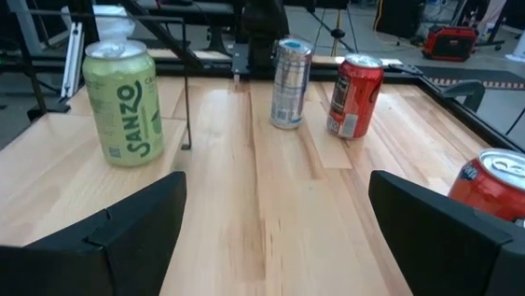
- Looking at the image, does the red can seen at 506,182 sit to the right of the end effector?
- Yes
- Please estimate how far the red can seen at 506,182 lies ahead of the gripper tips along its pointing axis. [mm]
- Measured along the approach axis, the fingertips are short of the red can seen at 506,182 by 97 mm.
